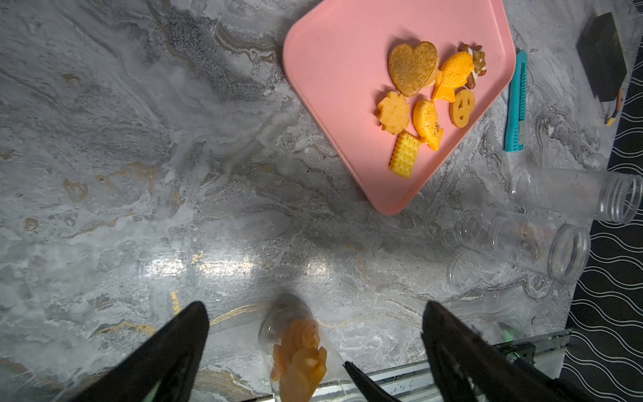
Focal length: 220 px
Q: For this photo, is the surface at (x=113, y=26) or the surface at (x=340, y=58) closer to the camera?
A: surface at (x=113, y=26)
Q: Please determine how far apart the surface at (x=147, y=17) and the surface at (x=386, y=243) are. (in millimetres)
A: 311
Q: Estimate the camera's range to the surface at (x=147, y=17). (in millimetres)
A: 169
